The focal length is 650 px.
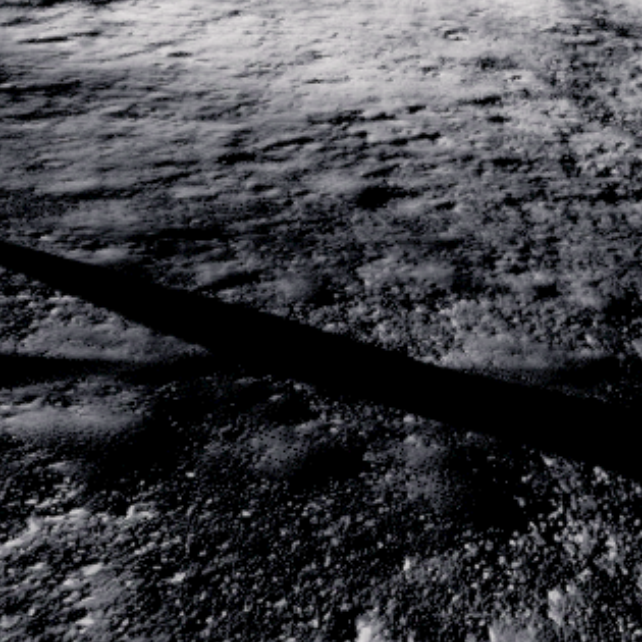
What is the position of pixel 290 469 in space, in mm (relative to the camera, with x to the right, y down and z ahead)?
(-185, 926, 3904)

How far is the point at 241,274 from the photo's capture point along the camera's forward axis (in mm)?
8013

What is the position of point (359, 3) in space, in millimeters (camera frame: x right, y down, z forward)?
(1751, -13226, 31002)

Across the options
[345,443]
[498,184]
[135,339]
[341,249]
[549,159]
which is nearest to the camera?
[345,443]

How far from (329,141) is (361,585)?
46.6 feet

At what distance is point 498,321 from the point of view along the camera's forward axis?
7643mm

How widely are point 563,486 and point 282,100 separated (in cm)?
1645

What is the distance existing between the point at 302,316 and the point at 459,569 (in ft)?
13.7

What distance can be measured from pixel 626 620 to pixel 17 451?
3.29 m

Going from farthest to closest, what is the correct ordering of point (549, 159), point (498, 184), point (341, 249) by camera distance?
point (549, 159) → point (498, 184) → point (341, 249)

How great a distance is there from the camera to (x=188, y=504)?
3403 mm

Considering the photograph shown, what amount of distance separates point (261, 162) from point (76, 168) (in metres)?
3.58

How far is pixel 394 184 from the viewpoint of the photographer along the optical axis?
13.7 m

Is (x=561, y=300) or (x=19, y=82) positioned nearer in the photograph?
(x=561, y=300)

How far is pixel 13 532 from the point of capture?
2848 mm

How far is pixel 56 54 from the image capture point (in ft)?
63.6

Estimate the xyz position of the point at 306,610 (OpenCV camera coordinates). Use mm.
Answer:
(-62, 1248, 2632)

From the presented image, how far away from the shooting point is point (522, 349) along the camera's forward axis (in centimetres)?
697

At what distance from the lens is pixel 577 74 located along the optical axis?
2905 centimetres

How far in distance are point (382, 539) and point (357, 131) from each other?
15.1 metres

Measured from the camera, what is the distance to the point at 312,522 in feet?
10.9

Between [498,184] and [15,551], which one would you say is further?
[498,184]
